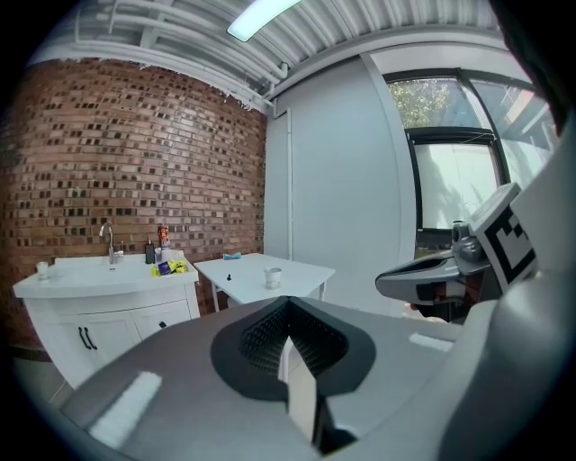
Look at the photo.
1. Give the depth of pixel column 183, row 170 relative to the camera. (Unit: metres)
The camera is 0.878 metres from pixel column 183, row 170.
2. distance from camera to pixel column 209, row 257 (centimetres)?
Estimated at 108.0 centimetres.
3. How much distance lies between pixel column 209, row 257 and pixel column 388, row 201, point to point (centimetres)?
Approximately 146.0 centimetres.
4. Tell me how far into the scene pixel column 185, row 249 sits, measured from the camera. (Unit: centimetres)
Roughly 92.9 centimetres.
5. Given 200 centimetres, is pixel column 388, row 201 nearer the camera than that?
yes
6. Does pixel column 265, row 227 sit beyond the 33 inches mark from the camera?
yes
